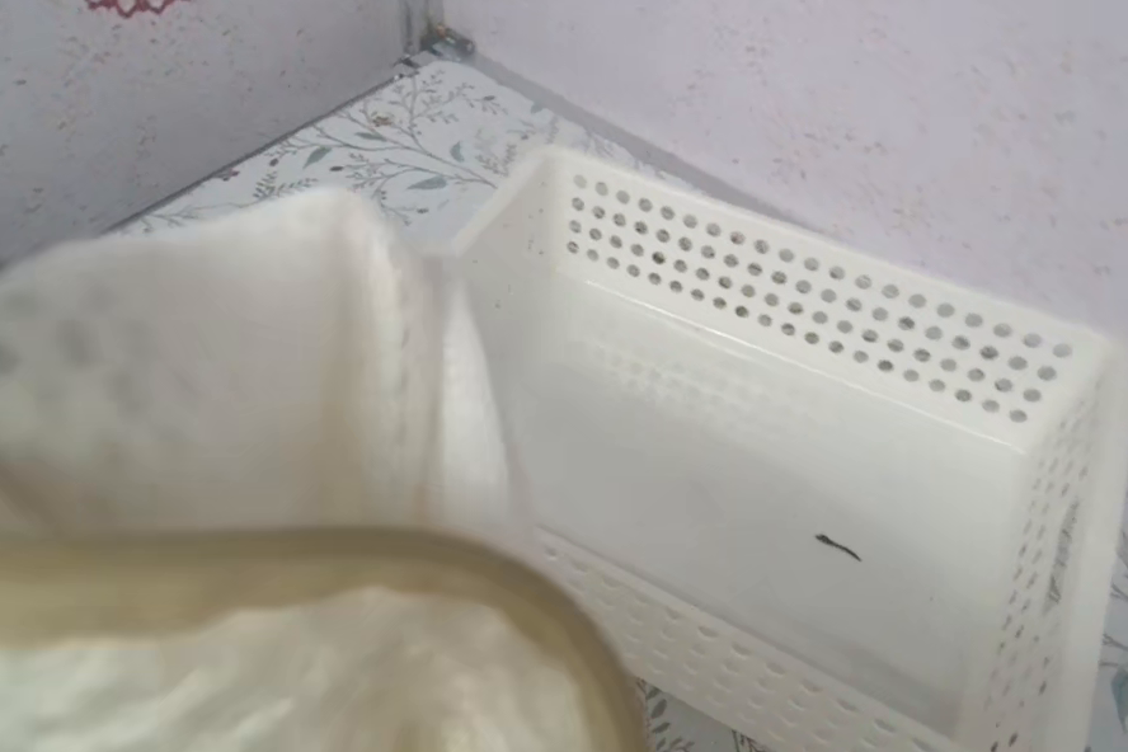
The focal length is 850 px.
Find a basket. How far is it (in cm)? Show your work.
Pixel: (817, 441)
Opposite edges: (697, 708), (855, 252)
Apparent size = sqrt((855 - 697)^2 + (708 - 252)^2) = 483 px
True size: about 25.8 cm
Distance from the camera = focal length * true size / apparent size = 850 * 25.8 / 483 = 45.4 cm
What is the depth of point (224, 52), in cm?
69.9
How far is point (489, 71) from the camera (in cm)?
77.6
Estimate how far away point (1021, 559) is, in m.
0.428
